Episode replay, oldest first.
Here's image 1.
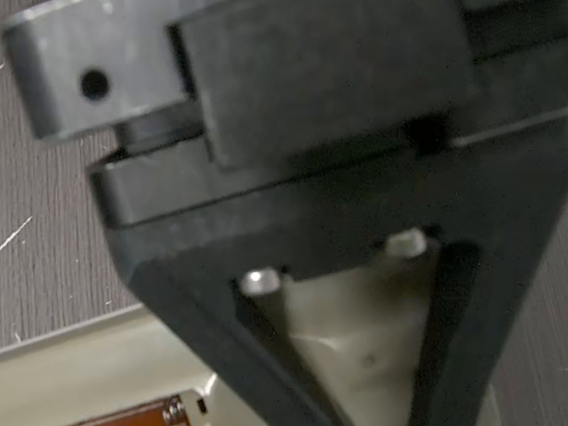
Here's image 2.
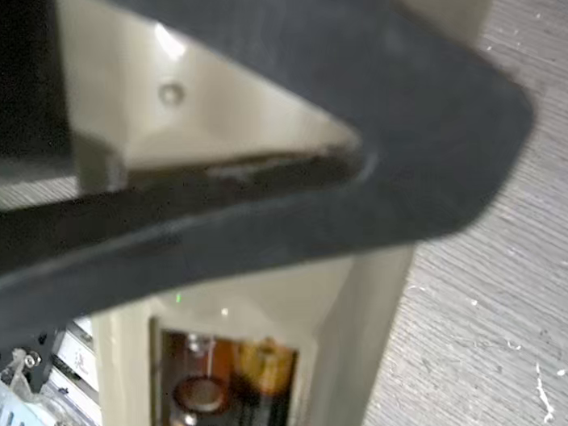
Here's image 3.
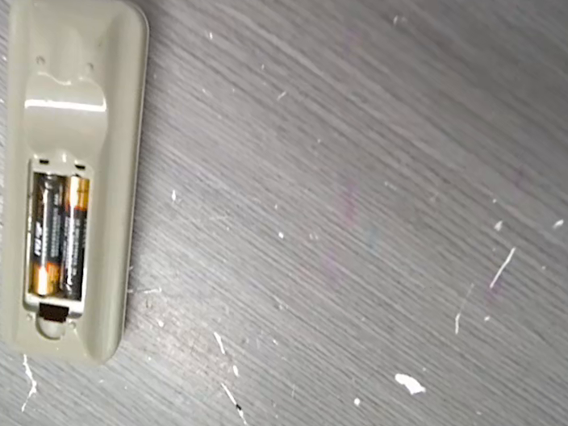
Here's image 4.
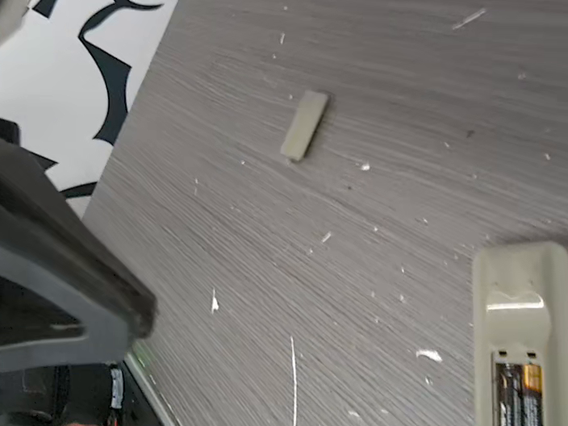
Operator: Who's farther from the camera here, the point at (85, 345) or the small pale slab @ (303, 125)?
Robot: small pale slab @ (303, 125)
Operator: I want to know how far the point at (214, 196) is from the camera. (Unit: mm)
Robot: 536
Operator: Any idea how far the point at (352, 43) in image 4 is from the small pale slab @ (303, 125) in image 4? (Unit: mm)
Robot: 75
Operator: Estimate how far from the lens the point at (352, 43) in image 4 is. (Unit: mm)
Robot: 464
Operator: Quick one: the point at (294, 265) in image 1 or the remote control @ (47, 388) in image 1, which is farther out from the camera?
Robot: remote control @ (47, 388) in image 1
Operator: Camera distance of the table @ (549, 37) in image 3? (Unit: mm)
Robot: 207
